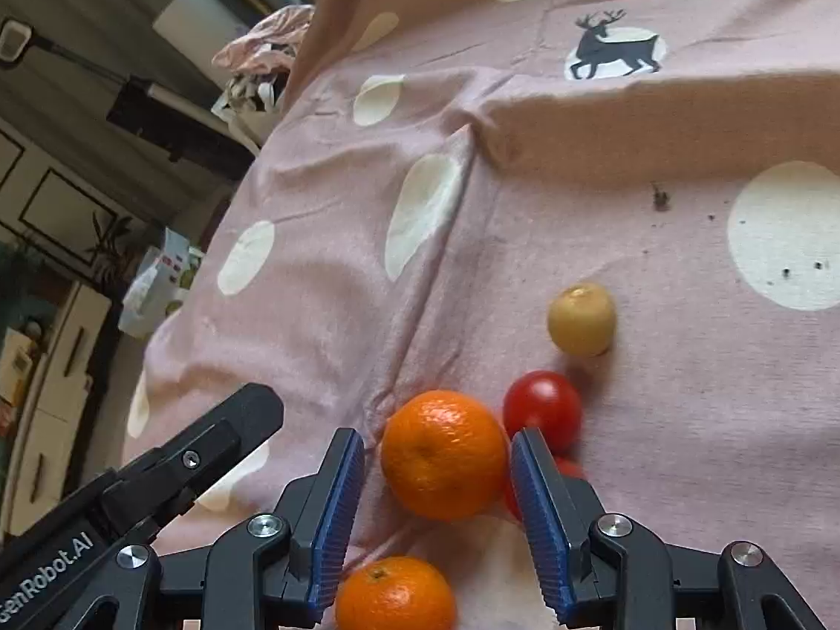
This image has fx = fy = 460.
Going straight from the yellow fruit at x=581, y=319 to the pink spotted cloth at x=445, y=206 covers 89 millimeters.
The breadth of the yellow fruit at x=581, y=319 is about 25 millimeters.
The z-distance from the camera to the pink spotted cloth at x=445, y=206 is 211 millimeters.
